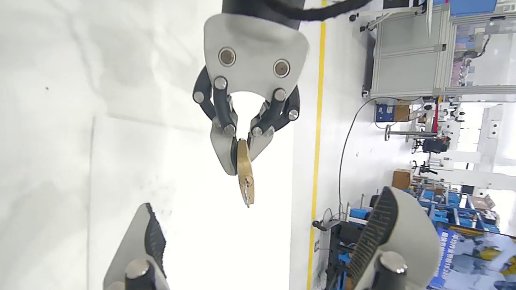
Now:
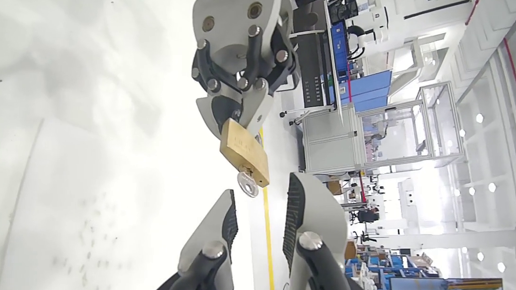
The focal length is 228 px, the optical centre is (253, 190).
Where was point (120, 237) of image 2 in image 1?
[174, 210]
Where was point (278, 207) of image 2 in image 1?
[330, 131]
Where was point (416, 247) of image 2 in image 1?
[482, 186]
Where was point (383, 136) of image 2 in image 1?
[480, 54]
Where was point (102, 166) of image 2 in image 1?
[152, 152]
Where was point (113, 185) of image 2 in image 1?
[164, 167]
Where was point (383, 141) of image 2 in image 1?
[478, 59]
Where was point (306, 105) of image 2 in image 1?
[385, 6]
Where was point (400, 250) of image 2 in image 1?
[462, 187]
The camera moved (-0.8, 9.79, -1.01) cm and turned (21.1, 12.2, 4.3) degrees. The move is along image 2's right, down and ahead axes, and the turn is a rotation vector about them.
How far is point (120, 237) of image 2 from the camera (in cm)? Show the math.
Same point in image 1: (174, 210)
Lens distortion: too large to triangulate
Depth ≈ 28.9 cm
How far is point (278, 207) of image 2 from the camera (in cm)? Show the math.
Same point in image 1: (330, 131)
Lens distortion: small
Corrected for the turn = (330, 131) rotated by (-21.1, -12.2, -4.3) degrees = (276, 214)
Disparity in y = 214 - 207 = 7 px, too small to triangulate
Depth ≈ 271.1 cm
